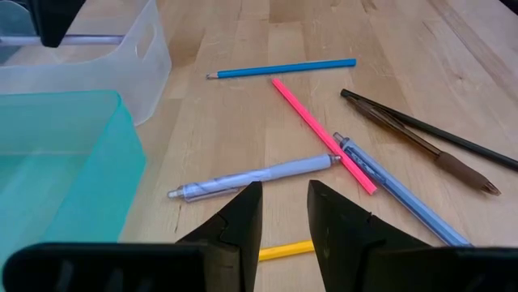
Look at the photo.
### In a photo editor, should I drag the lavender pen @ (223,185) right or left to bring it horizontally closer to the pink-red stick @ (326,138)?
right

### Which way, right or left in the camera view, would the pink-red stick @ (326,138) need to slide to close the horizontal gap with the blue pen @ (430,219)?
right

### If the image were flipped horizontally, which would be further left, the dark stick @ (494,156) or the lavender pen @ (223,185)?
the dark stick

